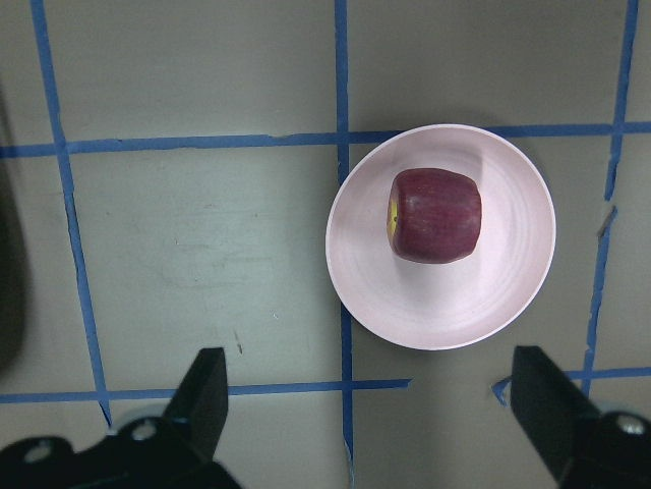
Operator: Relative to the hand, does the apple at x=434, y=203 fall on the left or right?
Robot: right
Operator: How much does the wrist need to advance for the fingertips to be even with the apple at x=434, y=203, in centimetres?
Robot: 19.7
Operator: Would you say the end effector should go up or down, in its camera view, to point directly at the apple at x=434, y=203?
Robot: up
